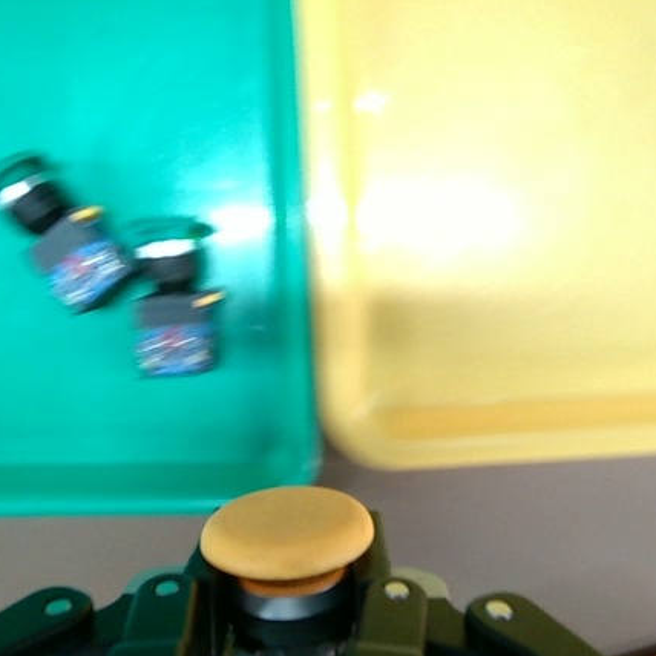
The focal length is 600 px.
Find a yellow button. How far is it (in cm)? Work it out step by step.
Pixel: (285, 534)
Edges: (203, 533), (373, 533)
Size in the image = 373 - 203 = 170 px
Real size ≈ 3.9 cm
Distance from the camera = focal length · real size / size in the image = 600 · 3.9 / 170 = 13.8 cm
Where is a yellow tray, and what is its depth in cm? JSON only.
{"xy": [569, 155], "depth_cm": 30.6}
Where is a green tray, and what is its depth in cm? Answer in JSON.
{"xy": [143, 74], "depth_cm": 30.4}
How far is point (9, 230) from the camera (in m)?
0.31
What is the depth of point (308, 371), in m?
0.30
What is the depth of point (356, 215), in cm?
30.9
